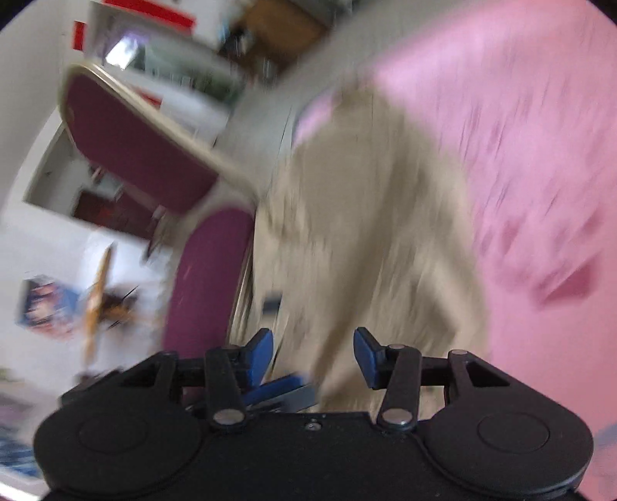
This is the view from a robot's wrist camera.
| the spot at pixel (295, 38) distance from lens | 164.3 cm |
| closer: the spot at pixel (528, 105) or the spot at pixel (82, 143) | the spot at pixel (528, 105) |
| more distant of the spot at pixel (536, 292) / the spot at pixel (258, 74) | the spot at pixel (258, 74) |
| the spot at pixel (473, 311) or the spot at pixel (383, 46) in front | the spot at pixel (473, 311) |
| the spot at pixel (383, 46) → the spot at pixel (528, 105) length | 134.4 cm |
